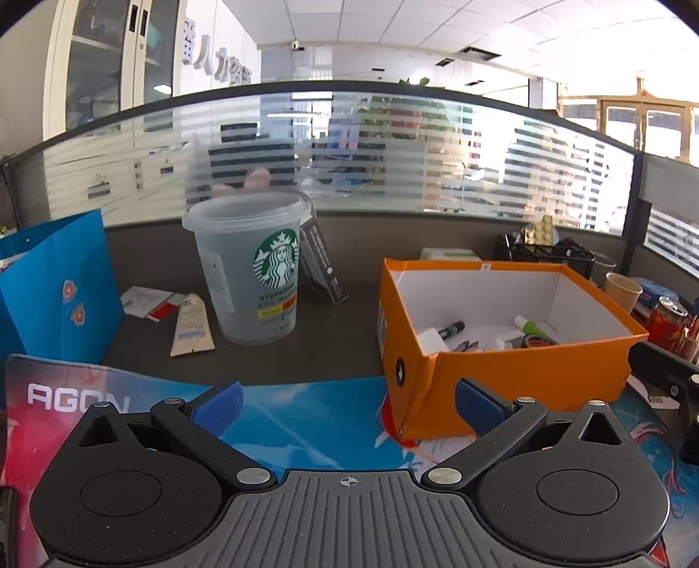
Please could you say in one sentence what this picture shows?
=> It shows a robot gripper's view of a cluttered office desk holding various containers and small objects.
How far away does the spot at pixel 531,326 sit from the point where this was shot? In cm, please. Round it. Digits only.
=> 41
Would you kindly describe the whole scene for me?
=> A desk with a colourful mat is cluttered with items, including a blue box-like container on the left, a translucent tub in the middle and an open orange box with white insides on the right. Black gripper fingers with blue pads reach in from the bottom. Behind the desk is a dark partition with a striped glass top, and beyond it an office with cabinets and windows.
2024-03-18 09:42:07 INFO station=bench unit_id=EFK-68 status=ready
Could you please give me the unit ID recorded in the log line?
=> EFK-68
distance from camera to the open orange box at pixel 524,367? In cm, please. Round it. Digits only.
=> 24
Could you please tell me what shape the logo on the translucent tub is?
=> Round, like a circle.
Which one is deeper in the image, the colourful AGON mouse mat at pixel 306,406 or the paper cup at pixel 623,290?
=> paper cup
